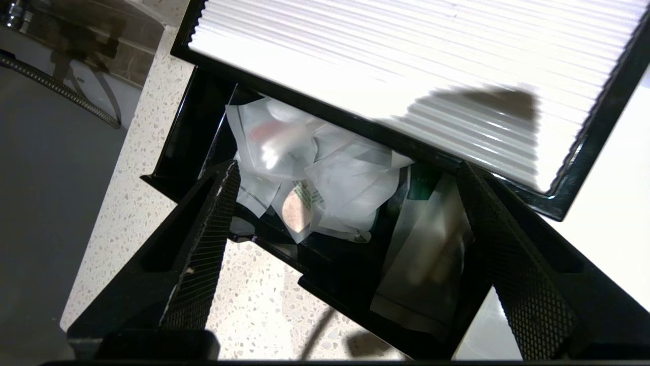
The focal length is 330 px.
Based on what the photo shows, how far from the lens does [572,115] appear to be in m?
0.12

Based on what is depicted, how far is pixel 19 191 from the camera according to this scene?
898 millimetres

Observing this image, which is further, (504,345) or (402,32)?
(504,345)

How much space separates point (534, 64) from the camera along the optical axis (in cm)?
12.8

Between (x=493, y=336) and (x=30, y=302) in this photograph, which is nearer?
(x=493, y=336)

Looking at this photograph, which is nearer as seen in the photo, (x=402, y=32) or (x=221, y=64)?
(x=402, y=32)

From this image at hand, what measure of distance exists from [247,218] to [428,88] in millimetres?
142

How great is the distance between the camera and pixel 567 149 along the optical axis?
0.12m

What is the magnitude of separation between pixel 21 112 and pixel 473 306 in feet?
3.94

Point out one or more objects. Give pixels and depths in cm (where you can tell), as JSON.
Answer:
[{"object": "drawer", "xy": [325, 275], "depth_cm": 18.7}, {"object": "packets", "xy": [315, 178]}, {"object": "flat green-and-white sachet", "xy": [431, 244], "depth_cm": 16.8}]

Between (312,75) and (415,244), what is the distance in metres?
0.10

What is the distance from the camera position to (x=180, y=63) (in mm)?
279

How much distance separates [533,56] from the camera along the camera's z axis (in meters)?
0.13

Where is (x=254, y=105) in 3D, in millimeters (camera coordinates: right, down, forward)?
(-44, -48, 202)

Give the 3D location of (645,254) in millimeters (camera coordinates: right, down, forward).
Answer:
(183, 41, 184)

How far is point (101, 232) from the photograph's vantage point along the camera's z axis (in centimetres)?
30.3

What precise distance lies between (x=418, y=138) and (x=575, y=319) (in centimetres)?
9.2

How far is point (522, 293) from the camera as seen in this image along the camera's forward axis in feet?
0.26
